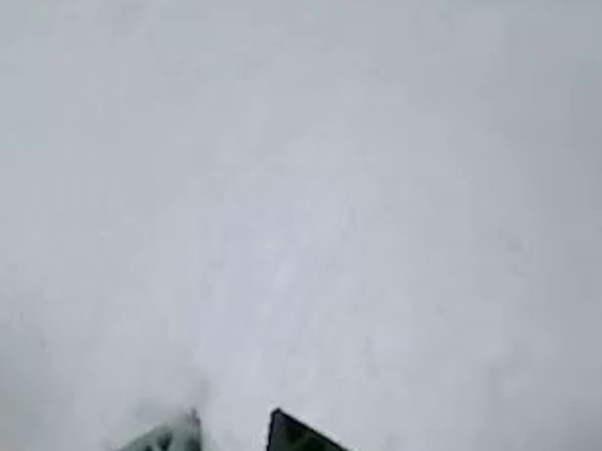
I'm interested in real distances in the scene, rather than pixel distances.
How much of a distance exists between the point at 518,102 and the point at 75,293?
16.1 cm

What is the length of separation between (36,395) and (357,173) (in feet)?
0.391

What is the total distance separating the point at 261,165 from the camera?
0.918 ft

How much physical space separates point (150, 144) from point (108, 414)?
0.089 meters

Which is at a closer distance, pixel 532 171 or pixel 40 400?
pixel 40 400

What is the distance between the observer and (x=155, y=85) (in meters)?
0.292

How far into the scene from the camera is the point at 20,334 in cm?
24.1

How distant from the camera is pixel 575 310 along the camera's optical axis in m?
0.267

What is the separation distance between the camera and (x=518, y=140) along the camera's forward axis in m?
0.299

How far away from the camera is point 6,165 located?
268 mm

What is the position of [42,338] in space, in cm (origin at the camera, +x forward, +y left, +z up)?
(24.1, 7.1, -3.1)

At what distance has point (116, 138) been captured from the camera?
279mm

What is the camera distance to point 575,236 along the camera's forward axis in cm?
28.1

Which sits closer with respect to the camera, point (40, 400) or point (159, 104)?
point (40, 400)

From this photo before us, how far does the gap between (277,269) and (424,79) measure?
9.2 centimetres

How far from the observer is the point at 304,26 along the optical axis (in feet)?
1.039

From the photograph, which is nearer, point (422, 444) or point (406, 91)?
point (422, 444)

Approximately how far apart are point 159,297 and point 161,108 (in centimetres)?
6.8

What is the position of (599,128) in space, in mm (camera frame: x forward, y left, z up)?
(306, -98, 32)

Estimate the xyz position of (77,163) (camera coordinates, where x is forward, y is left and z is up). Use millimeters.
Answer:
(272, 69, 19)

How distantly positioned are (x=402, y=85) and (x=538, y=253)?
2.91 inches
